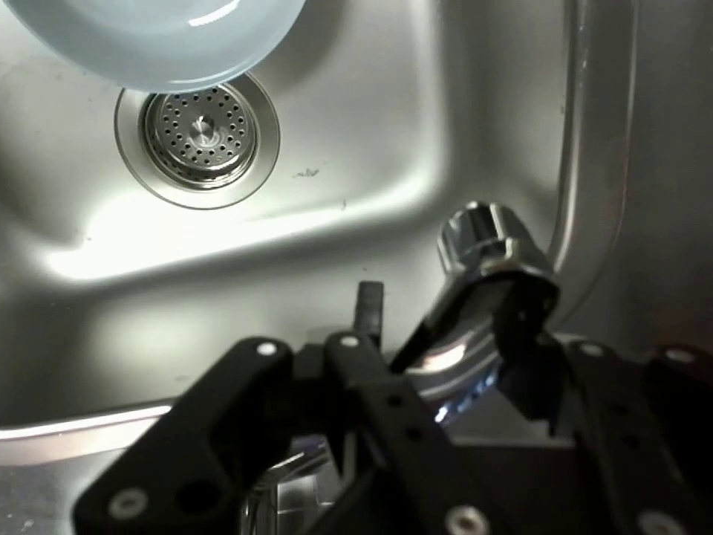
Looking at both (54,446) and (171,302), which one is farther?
(171,302)

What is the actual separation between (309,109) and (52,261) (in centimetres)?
24.4

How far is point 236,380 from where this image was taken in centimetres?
10.9

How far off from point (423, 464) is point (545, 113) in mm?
305

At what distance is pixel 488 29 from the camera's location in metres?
0.382

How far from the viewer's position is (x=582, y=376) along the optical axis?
0.113 m

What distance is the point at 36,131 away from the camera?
1.302 ft

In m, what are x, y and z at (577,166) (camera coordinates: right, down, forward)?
(0.110, -0.051, 0.283)

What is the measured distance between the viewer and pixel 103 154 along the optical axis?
1.352 ft

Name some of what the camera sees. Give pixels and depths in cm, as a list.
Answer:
- steel sink [23,177]: 40.9 cm
- shiny metal spout [483,231]: 15.4 cm
- drain [202,134]: 41.5 cm
- pale blue bowl [158,44]: 36.6 cm

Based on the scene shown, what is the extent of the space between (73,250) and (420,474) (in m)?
0.438

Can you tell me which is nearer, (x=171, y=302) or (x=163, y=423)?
(x=163, y=423)

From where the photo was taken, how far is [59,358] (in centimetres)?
37.4

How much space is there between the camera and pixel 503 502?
0.085m

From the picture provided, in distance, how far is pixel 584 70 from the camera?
10.29 inches

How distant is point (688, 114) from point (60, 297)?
0.476m

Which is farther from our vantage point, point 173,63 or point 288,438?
point 173,63

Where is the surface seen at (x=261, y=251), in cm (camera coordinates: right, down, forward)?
(-8.2, -1.4, 46.7)
